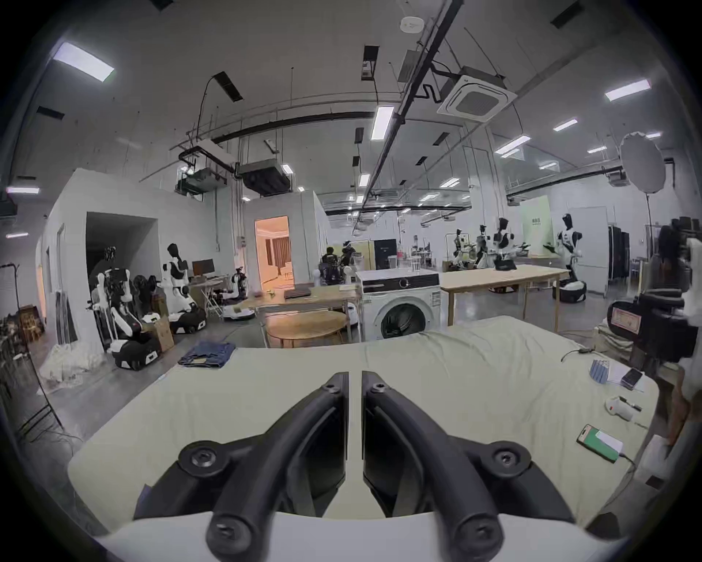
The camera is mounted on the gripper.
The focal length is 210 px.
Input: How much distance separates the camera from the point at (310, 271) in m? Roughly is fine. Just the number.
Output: 6.3
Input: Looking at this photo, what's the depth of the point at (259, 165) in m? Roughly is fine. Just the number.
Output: 4.4
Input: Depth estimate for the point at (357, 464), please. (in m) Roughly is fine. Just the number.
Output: 0.4
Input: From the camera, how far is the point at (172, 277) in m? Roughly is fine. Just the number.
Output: 2.6
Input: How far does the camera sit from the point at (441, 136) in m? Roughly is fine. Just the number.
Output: 6.1
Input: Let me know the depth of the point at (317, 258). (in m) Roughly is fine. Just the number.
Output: 6.3
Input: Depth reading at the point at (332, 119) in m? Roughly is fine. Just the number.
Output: 3.1
